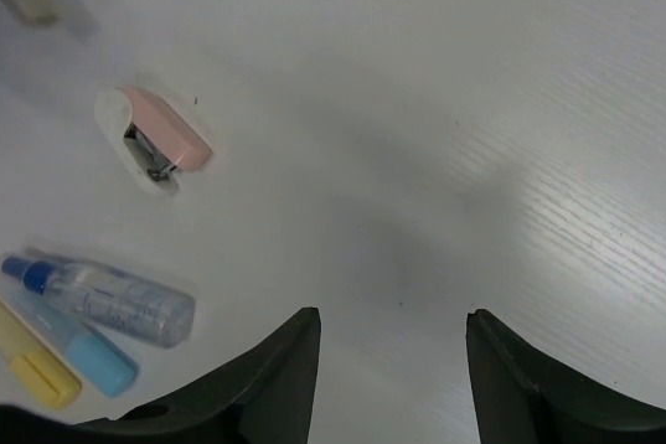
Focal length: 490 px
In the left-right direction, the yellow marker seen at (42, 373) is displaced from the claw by 24.2 centimetres left.
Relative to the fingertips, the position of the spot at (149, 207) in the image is higher.
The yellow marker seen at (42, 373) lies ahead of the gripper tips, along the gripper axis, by 7.3 centimetres.
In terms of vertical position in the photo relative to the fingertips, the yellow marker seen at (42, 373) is further down.
